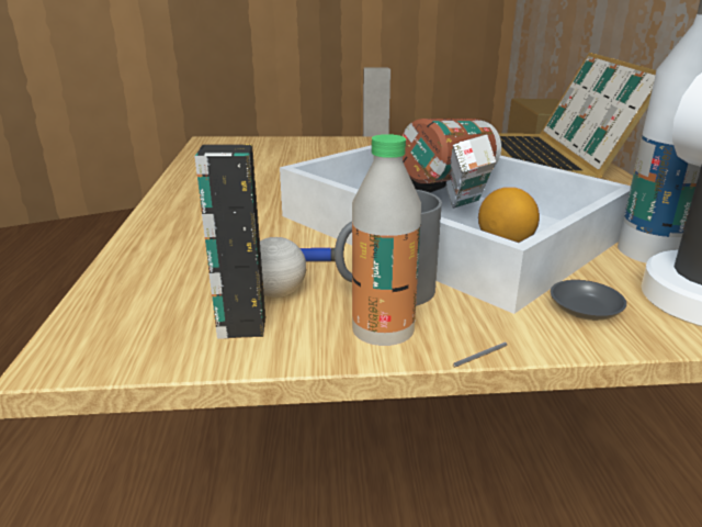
(1) Can you tell if the bowl at pixel column 588, row 299 is more than 300mm away from the camera? Write 1 for yes and 0 for no.
Solution: 1
(2) Checking: how far is the jar at pixel column 438, row 145 from my camera right now, in millimeters?
Solution: 767mm
(3) what depth is the laptop at pixel column 588, row 119 at
Give it in millimeters.
Solution: 1130mm
(4) What distance separates the surface at column 411, row 318 from the camera, in millimeters?
Solution: 559mm
